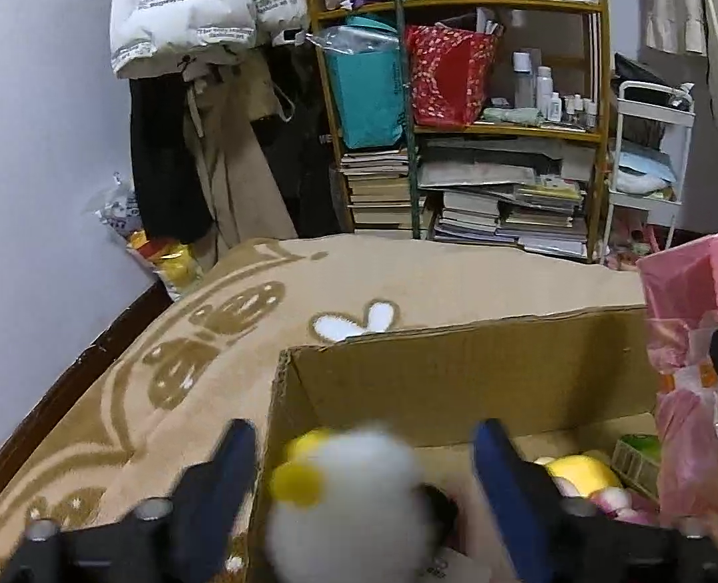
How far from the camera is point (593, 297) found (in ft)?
1.240

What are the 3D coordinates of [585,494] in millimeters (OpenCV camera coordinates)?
(114, 100, 165)

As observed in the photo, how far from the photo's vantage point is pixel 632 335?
0.617 feet

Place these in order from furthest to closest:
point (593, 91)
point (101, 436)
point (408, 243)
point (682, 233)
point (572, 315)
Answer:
1. point (682, 233)
2. point (593, 91)
3. point (408, 243)
4. point (101, 436)
5. point (572, 315)

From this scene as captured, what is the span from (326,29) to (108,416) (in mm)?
906

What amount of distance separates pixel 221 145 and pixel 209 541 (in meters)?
1.039

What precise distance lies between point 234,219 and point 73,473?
89.6cm

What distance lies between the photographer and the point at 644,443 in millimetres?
182

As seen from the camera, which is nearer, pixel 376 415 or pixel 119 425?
pixel 376 415

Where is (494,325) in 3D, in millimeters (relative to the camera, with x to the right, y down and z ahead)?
(63, 15, 185)

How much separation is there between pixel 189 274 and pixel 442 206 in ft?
2.383

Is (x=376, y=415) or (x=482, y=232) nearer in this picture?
(x=376, y=415)

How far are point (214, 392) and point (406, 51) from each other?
0.842 metres

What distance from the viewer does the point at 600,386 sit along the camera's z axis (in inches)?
8.43

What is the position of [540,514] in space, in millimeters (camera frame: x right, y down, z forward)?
(36, 44, 68)

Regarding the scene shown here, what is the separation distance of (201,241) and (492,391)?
1.001 metres

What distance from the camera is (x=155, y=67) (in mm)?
653

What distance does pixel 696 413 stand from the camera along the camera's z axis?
12.8cm

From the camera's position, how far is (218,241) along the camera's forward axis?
1.091 meters

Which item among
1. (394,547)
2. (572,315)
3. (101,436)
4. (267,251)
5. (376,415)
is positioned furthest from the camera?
(267,251)

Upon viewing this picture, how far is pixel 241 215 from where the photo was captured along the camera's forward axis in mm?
1089

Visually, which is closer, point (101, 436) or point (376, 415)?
point (376, 415)

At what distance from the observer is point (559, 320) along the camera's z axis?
7.17 inches
